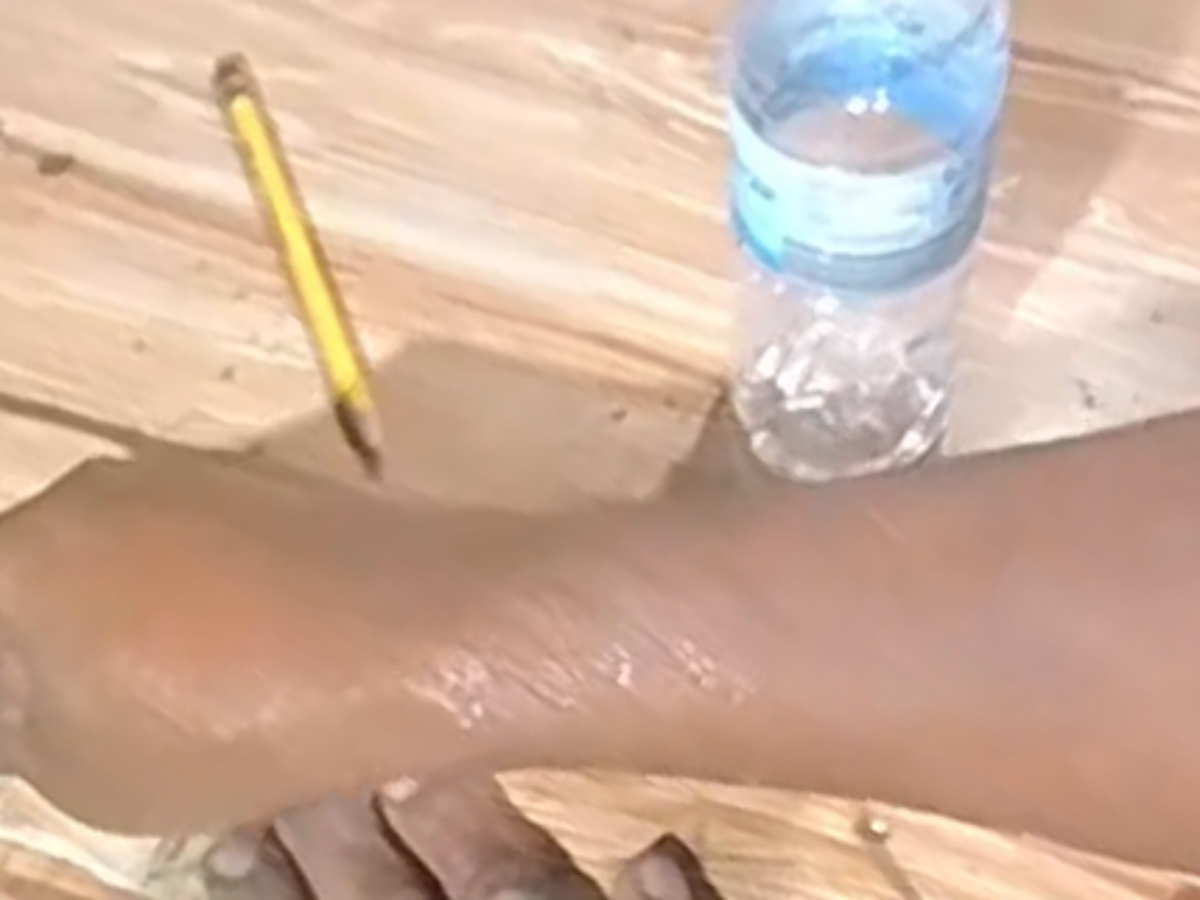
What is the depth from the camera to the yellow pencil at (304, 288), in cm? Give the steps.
Edges: (225, 57), (380, 473)
Real span across the line of sight ≈ 13.2 cm
Apparent span = √((380 - 225)² + (473 - 57)²) = 444 px
Focal length ≈ 1930 px
Depth = focal length · real span / apparent span = 1930 · 13.2 / 444 = 57.4 cm
